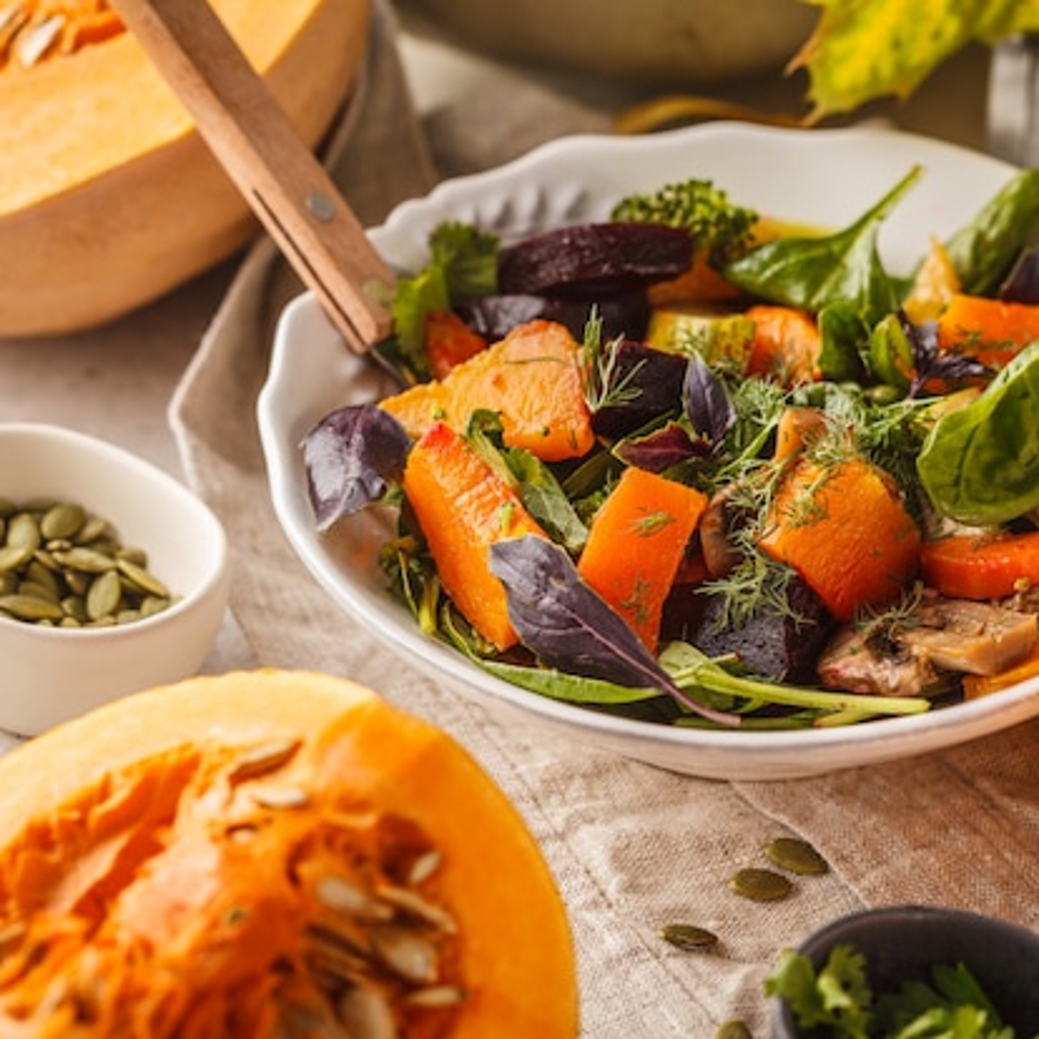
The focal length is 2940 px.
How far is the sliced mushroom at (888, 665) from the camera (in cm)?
71.8
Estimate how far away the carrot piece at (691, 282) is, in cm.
84.5
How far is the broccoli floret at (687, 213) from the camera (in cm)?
84.5
